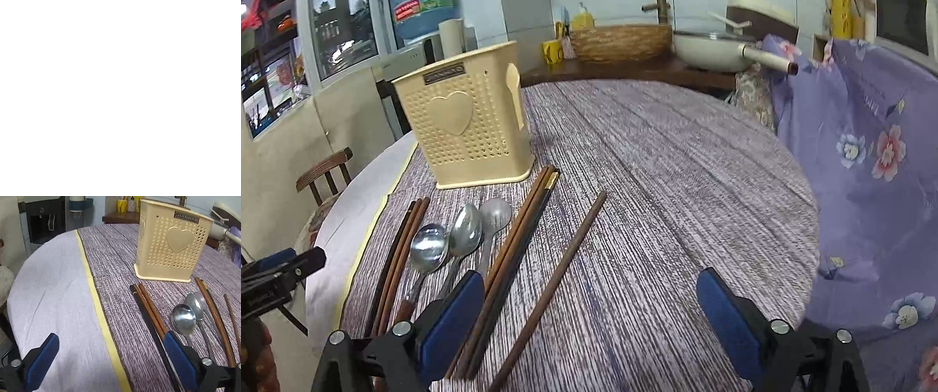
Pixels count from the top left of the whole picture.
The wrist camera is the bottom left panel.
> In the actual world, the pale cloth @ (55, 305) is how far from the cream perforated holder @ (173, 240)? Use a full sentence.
Measured in 3D, the distance from the pale cloth @ (55, 305) to the cream perforated holder @ (173, 240) is 0.232 m.
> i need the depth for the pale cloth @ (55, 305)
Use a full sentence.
The distance from the camera to the pale cloth @ (55, 305) is 0.210 m.
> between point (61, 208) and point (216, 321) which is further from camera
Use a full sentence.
Checking point (61, 208) against point (216, 321), the farther from the camera turns out to be point (61, 208).
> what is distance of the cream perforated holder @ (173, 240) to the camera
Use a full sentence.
In camera coordinates, the cream perforated holder @ (173, 240) has a depth of 0.233 m.
